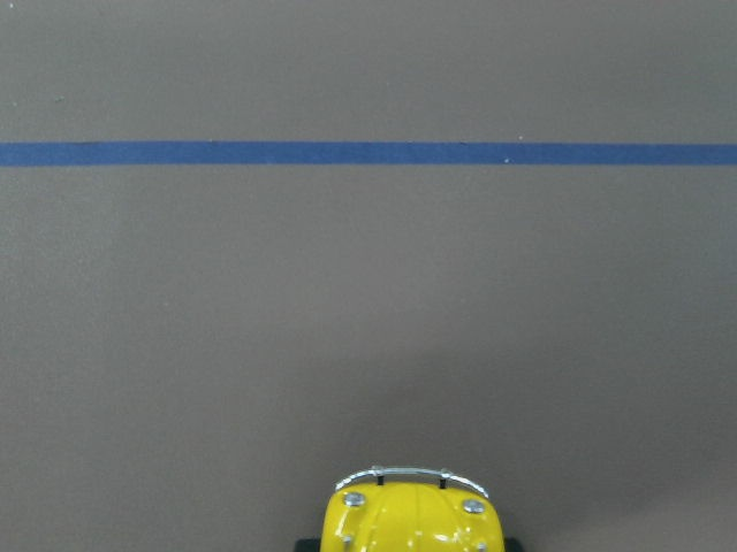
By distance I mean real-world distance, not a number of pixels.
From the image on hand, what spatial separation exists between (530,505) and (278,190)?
0.138 meters

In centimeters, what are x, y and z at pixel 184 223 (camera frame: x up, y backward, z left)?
(2.0, -19.1, 6.6)

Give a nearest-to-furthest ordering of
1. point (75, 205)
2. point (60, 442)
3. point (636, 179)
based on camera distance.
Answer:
point (60, 442) < point (75, 205) < point (636, 179)

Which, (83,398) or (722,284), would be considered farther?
(722,284)

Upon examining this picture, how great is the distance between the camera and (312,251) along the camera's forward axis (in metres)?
0.192

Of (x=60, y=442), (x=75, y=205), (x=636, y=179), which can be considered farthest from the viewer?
(x=636, y=179)

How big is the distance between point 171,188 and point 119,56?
0.211 ft

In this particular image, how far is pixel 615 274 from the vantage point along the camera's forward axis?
0.200 m

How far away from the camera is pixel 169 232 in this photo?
0.189m

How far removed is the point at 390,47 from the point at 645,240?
0.130 m

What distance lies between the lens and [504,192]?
0.208 m

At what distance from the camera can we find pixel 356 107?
0.215 metres

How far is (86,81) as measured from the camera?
0.208 meters

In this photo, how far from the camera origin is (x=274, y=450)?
0.168 m

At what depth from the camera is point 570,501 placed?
0.171 m

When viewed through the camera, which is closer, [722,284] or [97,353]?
[97,353]

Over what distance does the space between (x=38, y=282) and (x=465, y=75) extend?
181 millimetres

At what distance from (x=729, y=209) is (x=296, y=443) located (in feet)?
0.632

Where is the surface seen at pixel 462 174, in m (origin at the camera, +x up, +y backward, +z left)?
(0.041, -0.209, -0.037)

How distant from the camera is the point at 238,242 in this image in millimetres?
191

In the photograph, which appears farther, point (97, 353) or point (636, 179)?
point (636, 179)

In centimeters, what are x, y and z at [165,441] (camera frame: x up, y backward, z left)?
(-5.1, -16.5, 6.3)
